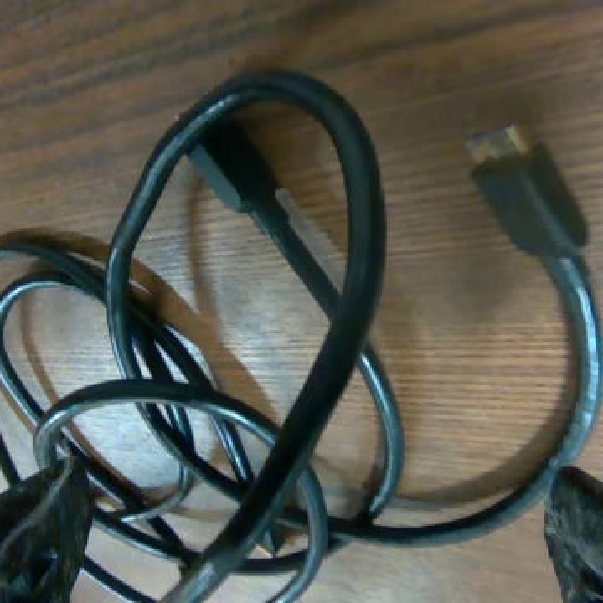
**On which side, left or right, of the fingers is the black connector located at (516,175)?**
From what I can see, right.

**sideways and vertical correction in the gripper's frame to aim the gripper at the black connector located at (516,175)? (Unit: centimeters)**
It's 3.4 centimeters right and 5.1 centimeters up.

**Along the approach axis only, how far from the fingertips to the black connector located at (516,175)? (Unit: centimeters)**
Around 2.5 centimeters forward.

